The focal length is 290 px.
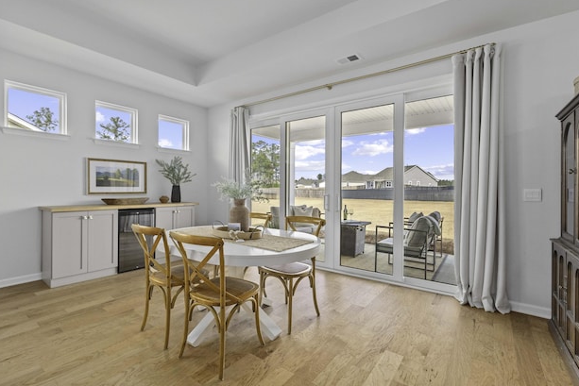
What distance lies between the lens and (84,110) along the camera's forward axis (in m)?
3.91

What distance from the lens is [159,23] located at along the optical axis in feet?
10.5

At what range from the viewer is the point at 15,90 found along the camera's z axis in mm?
3449

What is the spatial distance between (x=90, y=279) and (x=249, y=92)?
334 cm

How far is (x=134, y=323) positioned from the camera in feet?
8.10

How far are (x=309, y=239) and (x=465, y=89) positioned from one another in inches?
83.7

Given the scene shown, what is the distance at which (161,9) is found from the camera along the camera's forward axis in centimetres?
297

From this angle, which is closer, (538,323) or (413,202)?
(538,323)

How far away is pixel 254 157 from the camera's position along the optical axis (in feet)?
16.0

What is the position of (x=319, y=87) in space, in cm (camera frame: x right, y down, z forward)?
(40, -140, 392)

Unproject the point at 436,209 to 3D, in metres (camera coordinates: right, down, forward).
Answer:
(1.67, 0.19, 3.33)

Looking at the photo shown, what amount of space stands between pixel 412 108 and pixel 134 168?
12.9 ft

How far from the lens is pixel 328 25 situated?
2.97 meters

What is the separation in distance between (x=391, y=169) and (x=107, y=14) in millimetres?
3490

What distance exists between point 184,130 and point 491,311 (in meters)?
5.00

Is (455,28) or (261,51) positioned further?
(261,51)

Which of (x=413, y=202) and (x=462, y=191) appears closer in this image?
(x=462, y=191)

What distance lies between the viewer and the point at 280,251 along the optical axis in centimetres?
201

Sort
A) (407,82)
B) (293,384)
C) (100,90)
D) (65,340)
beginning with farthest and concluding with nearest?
(100,90), (407,82), (65,340), (293,384)

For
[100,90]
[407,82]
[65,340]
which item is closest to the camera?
[65,340]

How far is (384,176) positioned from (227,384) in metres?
2.76

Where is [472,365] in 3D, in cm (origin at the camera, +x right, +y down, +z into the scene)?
(119, 112, 191)

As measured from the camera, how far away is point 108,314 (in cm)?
264
